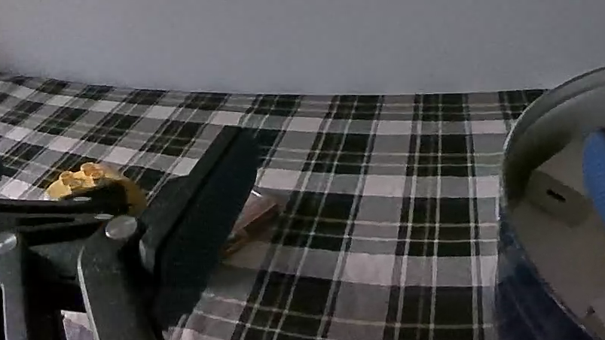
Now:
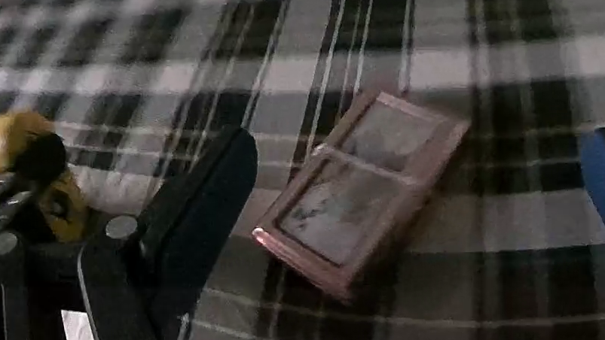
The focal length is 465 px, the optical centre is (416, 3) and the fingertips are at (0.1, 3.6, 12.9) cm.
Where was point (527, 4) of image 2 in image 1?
[347, 152]
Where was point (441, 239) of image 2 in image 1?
[244, 260]
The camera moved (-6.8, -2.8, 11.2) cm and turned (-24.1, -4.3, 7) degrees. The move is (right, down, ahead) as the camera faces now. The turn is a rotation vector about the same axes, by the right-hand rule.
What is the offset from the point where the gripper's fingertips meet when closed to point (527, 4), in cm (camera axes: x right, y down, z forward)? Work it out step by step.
Match in image 1: (347, 152)
Lens distortion: small
Without the rotation = (347, 152) rotated by (24.1, 4.3, -7) degrees = (391, -44)
Shift in x = 391 − 527 = -136 px
Pixels from centre = 391 − 416 = -25 px
Depth = (focal length × move right − pixels from centre × move ahead) / shift = (465 × (-6.8) − (-25) × 11.2) / (-136) = (-3162 − (-280)) / (-136) = -2882 / (-136) = 21.2 cm
Right of the camera = (x − centre x) × depth / focal length = (527 − 416) × 21.2 / 465 = 5.1 cm
Down from the camera = (y − centre y) × depth / focal length = (4 − 3) × 21.2 / 465 = 0.0 cm
From the fingertips = (right, down, depth) − fingertips = (5.1, 0.0, 21.2) − (0.1, 3.6, 12.9) = (5.0, -3.6, 8.3) cm
Is that point where the fingertips would close? no
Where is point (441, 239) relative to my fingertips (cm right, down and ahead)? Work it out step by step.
Match in image 1: (244, 260)
Lens distortion: too large to triangulate
Depth by eye ≈ 13.1 cm
Right of the camera ≈ 0.8 cm
Down from the camera ≈ 7.3 cm
From the fingertips = (right, down, depth) − fingertips = (0.8, 7.3, 13.1) − (0.1, 3.6, 12.9) = (0.7, 3.7, 0.2) cm
Is that point where the fingertips would close? no
